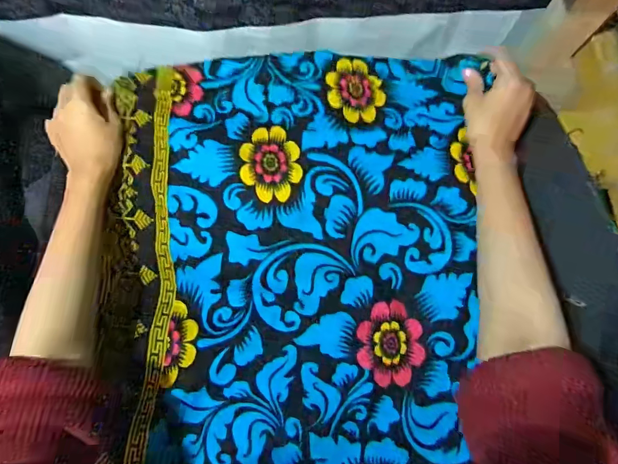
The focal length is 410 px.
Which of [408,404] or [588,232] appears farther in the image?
[588,232]

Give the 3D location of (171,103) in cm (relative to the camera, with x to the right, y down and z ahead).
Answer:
(-16.5, -15.4, 47.8)

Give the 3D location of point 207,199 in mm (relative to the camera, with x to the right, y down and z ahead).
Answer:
(-113, -36, 447)

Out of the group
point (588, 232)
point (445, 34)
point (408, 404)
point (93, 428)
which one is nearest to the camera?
point (93, 428)

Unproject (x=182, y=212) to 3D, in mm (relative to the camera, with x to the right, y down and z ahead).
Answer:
(-139, -22, 445)

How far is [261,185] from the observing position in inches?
17.43

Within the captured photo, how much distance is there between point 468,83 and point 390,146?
5.10 inches

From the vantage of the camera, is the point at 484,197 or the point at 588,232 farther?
the point at 588,232

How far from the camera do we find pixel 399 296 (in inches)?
17.70

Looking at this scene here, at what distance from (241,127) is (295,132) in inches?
2.45

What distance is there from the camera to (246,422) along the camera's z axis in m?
0.407

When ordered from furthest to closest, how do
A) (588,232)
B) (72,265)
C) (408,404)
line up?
(588,232)
(408,404)
(72,265)

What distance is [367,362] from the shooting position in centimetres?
43.1

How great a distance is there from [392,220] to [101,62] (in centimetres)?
56.7

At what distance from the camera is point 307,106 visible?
467 millimetres

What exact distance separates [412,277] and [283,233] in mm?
147

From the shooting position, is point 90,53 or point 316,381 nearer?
point 316,381

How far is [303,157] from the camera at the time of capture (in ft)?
1.478

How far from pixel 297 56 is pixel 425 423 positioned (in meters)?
0.420

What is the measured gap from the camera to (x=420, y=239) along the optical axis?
458 millimetres

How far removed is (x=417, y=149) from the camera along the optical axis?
1.533 ft

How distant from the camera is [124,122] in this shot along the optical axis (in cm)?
48.5

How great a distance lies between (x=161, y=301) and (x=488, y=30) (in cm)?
60.2
